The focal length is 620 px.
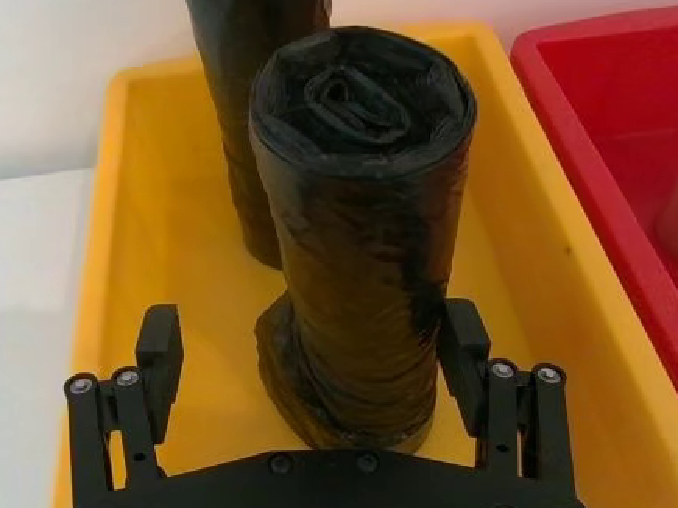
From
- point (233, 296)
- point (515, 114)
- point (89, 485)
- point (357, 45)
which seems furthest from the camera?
point (233, 296)

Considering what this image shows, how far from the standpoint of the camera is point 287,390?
21.3cm

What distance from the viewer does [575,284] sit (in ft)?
0.702

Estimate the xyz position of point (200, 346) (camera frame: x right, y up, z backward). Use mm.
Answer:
(-62, -42, -272)

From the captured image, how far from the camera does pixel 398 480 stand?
0.111m

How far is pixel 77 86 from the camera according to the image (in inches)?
11.91

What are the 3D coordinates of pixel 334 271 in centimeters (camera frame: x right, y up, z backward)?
(-0.1, -0.4, -14.9)

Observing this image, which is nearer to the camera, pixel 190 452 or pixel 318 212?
pixel 318 212

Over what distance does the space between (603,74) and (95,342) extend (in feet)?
0.859

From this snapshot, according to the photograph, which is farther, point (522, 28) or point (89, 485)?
point (522, 28)

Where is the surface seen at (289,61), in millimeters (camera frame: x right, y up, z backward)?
(-12, 45, -142)

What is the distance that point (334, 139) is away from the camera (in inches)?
4.88

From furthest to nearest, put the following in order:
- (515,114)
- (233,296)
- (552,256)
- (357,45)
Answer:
(233,296) → (515,114) → (552,256) → (357,45)

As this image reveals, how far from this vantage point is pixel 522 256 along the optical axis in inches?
10.22

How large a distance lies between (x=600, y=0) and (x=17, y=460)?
0.345 m

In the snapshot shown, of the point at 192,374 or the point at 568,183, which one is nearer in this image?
the point at 568,183

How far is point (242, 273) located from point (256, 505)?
7.75 inches

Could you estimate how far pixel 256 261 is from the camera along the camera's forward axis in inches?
11.82

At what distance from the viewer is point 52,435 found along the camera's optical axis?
0.825 feet

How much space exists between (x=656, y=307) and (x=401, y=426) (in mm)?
89

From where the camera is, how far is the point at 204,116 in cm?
30.3

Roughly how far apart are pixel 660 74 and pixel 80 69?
0.941 ft

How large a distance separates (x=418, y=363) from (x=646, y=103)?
22.7 cm
